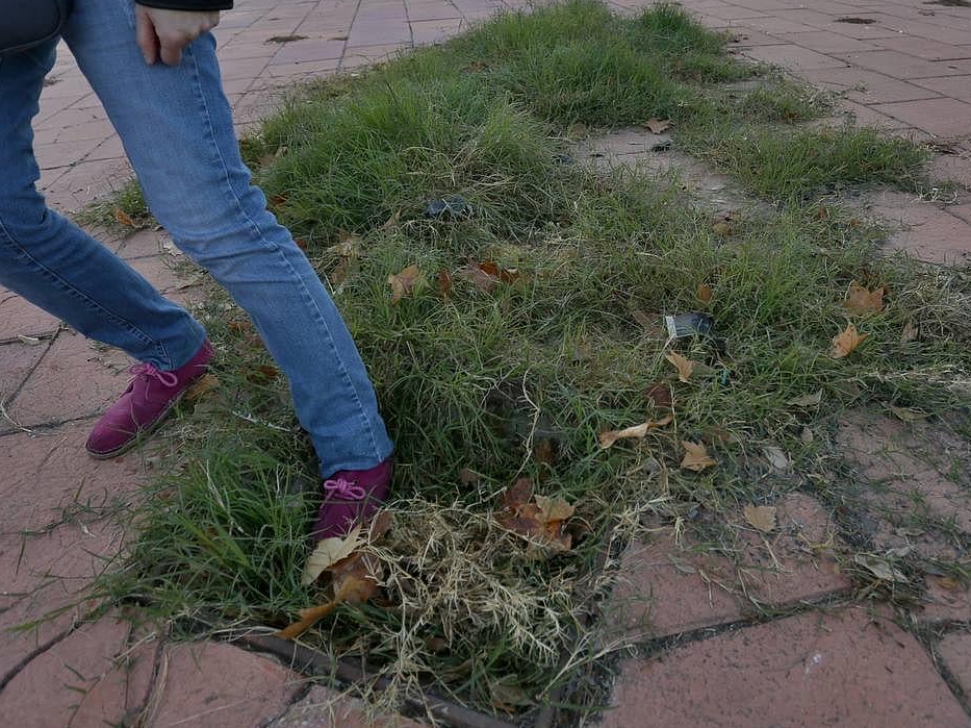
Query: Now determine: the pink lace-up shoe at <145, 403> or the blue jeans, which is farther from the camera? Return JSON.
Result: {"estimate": "pink lace-up shoe"}
